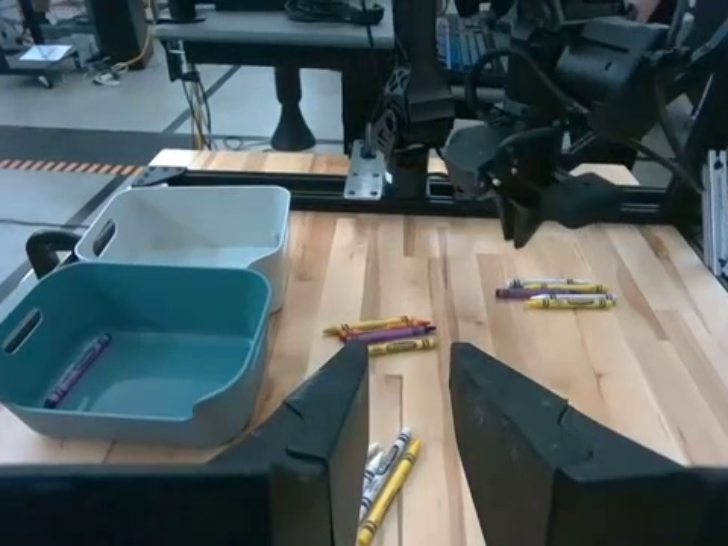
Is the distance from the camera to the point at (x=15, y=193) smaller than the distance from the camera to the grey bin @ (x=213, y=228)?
no
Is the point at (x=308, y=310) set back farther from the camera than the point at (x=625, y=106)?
yes
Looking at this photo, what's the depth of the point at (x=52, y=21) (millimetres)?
4094 millimeters
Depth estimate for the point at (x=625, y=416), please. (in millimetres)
410 millimeters
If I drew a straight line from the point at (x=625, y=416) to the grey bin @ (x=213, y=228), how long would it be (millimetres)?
467 millimeters
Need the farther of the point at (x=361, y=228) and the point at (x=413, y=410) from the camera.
the point at (x=361, y=228)
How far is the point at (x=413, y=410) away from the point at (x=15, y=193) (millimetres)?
2729 millimeters
